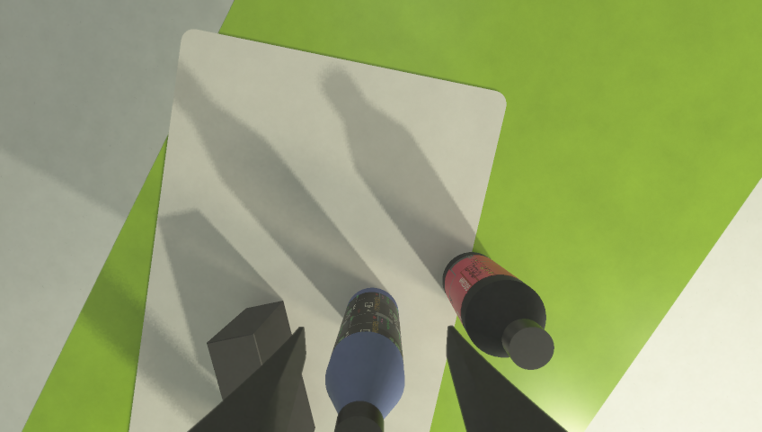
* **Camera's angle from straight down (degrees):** 6°
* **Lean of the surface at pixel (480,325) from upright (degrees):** 33°
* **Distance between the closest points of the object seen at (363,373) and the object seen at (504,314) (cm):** 5.7 cm
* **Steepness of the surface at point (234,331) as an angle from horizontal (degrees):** 90°
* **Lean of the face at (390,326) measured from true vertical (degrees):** 0°
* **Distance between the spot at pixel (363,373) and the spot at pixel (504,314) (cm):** 11.0 cm
